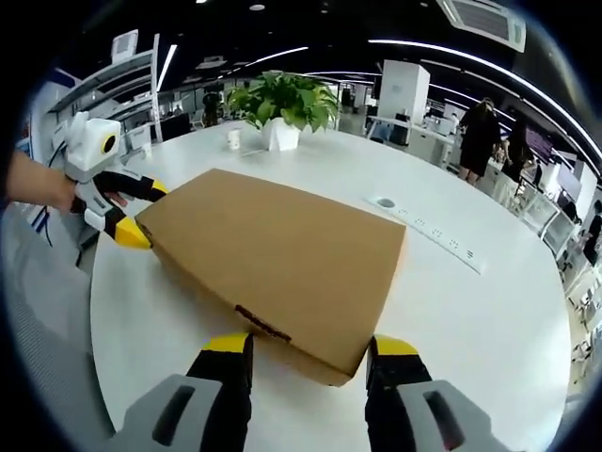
* **z offset the point at (469, 197) from the point at (229, 308):** 41 cm
* **z offset the point at (374, 157) from the point at (337, 183):** 20 cm
* **z offset the point at (330, 116) from the point at (373, 183):** 8 cm
* **the point at (179, 342) depth value:** 17 cm
